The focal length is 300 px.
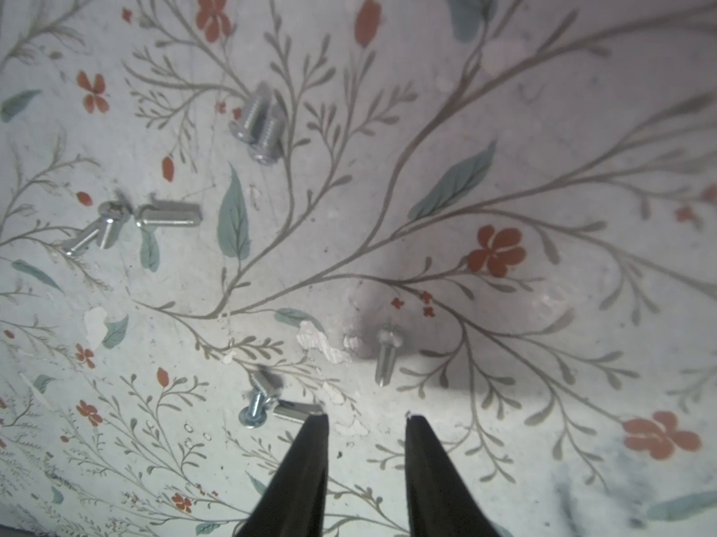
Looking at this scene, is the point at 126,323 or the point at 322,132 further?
the point at 126,323

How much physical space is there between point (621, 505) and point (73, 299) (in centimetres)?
25.7

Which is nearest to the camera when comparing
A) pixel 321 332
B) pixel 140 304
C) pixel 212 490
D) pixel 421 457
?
pixel 421 457

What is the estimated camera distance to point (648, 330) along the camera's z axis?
0.277ft

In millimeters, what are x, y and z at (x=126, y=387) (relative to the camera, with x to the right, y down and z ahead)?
(-132, 63, 175)

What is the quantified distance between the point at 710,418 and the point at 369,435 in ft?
0.37

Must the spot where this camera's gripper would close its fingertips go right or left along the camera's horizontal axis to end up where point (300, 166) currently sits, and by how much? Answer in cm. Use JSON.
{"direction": "left", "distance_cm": 2.1}

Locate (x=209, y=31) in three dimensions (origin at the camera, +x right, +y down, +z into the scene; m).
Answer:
(-0.046, -0.068, 0.092)

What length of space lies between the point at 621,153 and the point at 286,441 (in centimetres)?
16.4

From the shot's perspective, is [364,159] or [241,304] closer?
[364,159]

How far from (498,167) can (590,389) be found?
73 millimetres

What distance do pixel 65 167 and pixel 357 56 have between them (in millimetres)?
135

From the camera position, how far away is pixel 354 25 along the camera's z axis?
80 millimetres

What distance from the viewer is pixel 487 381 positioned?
106 mm

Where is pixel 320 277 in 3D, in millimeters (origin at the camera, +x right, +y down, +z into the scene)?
(-14, 3, 111)

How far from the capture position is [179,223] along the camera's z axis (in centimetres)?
11.6

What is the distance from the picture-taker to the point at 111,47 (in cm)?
10.4

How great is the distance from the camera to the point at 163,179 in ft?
0.38

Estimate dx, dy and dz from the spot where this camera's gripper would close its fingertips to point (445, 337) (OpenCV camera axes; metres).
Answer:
(0.028, -0.027, 0.008)

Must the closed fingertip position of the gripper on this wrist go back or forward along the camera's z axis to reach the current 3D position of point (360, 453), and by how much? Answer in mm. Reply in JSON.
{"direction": "forward", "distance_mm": 41}

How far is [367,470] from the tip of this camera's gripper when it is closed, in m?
0.06

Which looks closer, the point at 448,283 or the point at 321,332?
the point at 448,283

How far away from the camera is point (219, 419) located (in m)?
0.16

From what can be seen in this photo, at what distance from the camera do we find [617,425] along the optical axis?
0.10m

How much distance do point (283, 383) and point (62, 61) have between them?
5.65 inches

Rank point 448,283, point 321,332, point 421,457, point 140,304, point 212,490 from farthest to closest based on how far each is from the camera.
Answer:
point 212,490 > point 140,304 > point 321,332 > point 448,283 > point 421,457

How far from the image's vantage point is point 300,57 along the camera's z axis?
0.286ft
